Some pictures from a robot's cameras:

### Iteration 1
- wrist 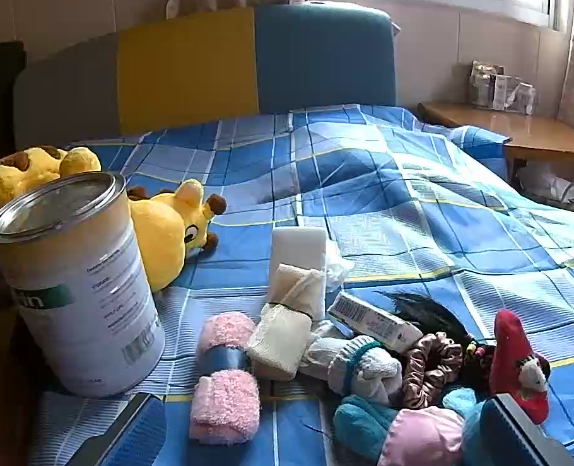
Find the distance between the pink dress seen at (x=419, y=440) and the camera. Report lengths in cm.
21.8cm
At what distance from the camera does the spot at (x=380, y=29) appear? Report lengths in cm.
95.4cm

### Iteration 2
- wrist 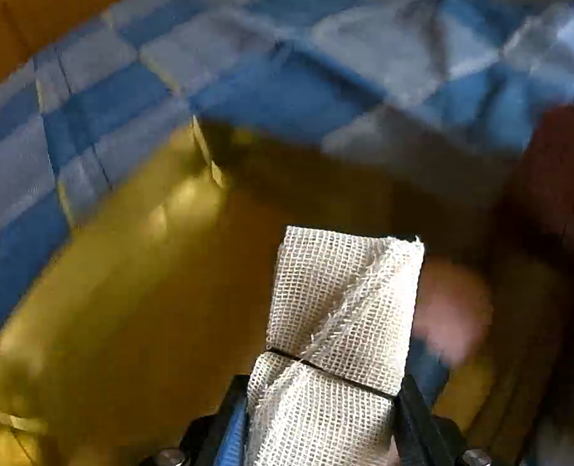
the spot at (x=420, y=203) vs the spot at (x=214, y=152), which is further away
the spot at (x=214, y=152)
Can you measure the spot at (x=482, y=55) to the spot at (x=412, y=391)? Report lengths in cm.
38.0cm

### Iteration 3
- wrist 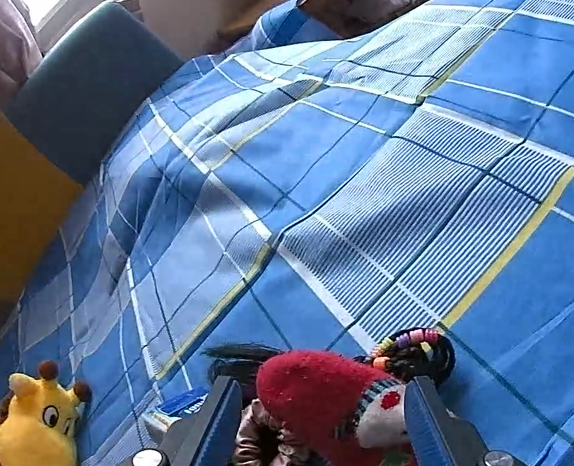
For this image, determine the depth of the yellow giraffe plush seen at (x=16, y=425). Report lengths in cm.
29.2cm
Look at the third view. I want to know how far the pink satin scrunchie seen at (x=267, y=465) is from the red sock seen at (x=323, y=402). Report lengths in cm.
8.1cm

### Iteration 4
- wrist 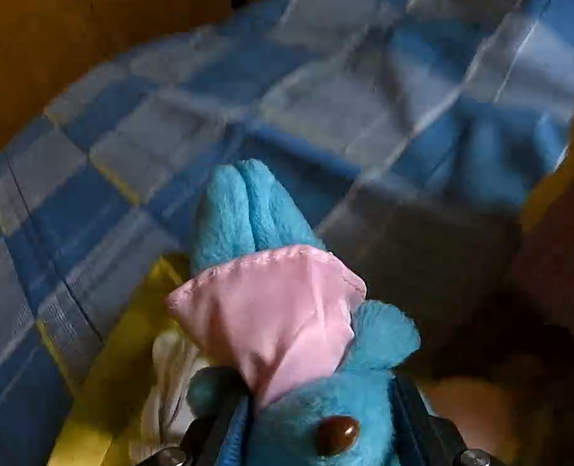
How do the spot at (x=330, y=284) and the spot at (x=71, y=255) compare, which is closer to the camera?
the spot at (x=330, y=284)
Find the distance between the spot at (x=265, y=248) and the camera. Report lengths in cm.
12.9cm
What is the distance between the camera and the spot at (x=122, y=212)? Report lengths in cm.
37.3cm

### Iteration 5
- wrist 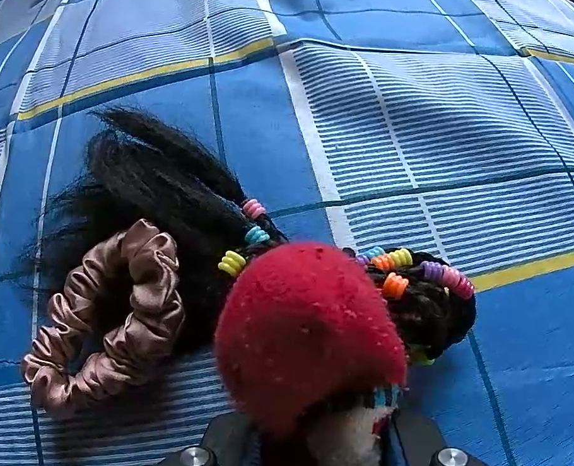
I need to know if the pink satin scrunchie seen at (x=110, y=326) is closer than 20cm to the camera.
yes
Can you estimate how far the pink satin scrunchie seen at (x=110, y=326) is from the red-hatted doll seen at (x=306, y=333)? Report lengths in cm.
8.5cm
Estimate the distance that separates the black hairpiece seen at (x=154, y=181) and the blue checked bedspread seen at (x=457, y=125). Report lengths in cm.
14.6cm
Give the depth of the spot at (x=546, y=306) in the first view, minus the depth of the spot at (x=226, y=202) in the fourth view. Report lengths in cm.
22.9cm
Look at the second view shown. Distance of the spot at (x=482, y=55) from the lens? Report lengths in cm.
34.3cm
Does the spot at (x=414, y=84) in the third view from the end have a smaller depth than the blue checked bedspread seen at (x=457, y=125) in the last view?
no
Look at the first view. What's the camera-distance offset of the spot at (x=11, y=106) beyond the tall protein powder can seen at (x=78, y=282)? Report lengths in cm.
69.0cm
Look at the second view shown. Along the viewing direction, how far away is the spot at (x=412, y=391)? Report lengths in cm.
9.8cm
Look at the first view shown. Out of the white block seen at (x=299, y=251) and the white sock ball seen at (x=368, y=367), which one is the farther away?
the white block
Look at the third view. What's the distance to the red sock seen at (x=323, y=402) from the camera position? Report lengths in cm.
14.4cm
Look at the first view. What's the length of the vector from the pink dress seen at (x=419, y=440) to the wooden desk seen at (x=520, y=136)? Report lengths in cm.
99.1cm
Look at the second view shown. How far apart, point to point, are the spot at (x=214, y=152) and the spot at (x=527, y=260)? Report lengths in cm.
22.4cm
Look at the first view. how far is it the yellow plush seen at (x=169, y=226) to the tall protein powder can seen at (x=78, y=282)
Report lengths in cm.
15.1cm
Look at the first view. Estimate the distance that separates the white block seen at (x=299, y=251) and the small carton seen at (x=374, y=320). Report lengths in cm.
11.8cm
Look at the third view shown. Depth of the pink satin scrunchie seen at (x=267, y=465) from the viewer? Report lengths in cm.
18.9cm
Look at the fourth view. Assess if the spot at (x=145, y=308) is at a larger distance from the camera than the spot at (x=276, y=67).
no
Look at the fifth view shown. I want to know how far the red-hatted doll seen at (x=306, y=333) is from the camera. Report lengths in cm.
7.1cm
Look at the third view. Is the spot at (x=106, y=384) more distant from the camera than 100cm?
no
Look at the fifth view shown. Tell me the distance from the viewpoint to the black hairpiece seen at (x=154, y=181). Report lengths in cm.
12.7cm
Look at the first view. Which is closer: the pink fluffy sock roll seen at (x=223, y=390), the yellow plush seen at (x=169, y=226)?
the pink fluffy sock roll
